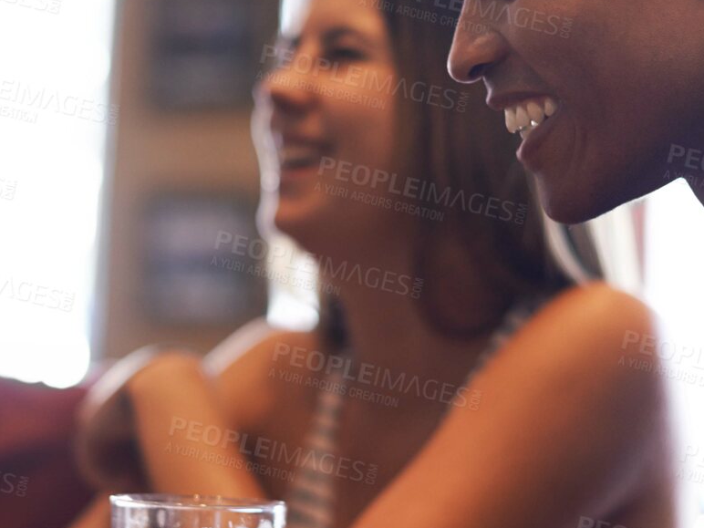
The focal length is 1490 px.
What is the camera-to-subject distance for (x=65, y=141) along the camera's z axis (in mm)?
5480

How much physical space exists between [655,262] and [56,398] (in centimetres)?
234

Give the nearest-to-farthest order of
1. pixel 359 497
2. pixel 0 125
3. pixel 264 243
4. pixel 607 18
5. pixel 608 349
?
pixel 607 18, pixel 608 349, pixel 359 497, pixel 264 243, pixel 0 125

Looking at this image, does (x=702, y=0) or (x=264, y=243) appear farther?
(x=264, y=243)

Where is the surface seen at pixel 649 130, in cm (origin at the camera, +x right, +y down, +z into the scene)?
(19, -9, 99)

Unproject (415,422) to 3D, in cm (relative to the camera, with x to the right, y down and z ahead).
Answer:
(7, 17, 158)

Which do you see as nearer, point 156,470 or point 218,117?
point 156,470

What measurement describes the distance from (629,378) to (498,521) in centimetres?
19

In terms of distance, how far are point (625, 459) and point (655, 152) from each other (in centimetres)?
41

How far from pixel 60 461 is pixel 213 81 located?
125 inches

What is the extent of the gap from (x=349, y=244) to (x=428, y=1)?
0.27 meters

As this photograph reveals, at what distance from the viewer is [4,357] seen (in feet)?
17.9

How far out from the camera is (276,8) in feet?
16.1

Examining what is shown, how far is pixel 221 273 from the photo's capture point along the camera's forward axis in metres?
4.93

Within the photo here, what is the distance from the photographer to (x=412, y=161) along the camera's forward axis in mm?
1558

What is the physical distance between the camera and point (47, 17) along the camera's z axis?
18.1 feet

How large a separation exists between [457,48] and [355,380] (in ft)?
2.20

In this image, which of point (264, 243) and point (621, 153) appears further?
point (264, 243)

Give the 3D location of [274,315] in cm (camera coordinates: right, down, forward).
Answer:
(-25, 17, 483)

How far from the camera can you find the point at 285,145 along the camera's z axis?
1.59 meters

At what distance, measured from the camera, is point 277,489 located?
1681 millimetres

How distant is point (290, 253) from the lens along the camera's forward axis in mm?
2688

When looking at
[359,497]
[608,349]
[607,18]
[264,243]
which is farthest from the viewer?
[264,243]
